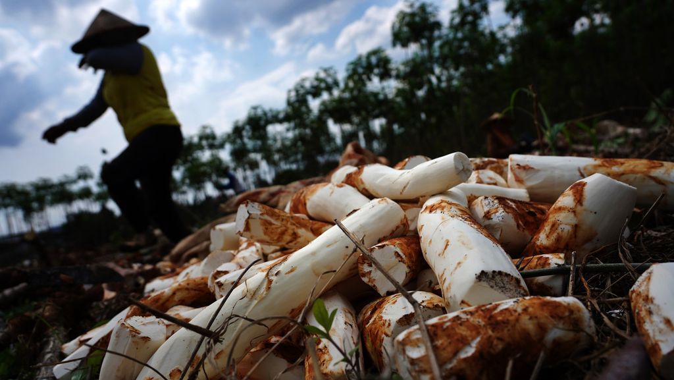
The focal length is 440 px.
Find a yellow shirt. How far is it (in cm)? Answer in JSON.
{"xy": [139, 98], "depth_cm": 267.9}
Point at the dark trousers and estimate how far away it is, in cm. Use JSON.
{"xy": [151, 180], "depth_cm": 284.4}
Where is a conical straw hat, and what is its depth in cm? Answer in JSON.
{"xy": [108, 31], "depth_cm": 265.7}
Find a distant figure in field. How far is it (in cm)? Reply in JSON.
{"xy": [135, 120], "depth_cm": 267.5}
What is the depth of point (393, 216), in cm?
122.3
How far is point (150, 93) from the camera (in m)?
2.72
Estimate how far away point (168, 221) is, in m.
2.94
